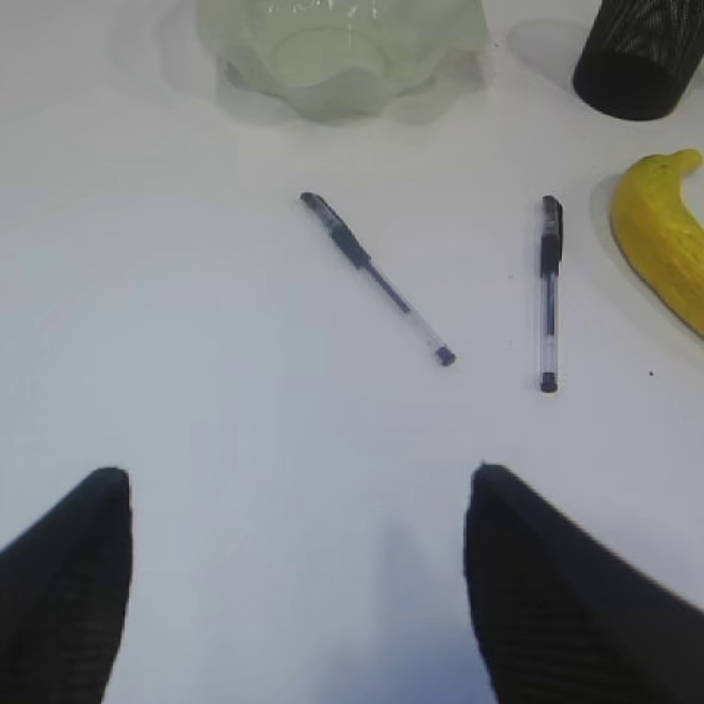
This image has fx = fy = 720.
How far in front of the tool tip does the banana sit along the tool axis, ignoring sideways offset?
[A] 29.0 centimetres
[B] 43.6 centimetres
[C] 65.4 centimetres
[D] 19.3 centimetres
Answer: A
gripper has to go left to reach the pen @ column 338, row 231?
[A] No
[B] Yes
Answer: A
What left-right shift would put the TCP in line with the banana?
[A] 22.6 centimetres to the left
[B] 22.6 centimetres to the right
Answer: B
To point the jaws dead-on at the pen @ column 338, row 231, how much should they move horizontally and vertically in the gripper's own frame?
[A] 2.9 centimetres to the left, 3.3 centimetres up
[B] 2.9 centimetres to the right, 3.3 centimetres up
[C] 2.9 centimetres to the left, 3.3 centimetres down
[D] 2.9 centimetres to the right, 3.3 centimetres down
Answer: D
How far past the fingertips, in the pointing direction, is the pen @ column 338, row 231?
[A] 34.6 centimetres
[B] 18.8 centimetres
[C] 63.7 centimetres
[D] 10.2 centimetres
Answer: A
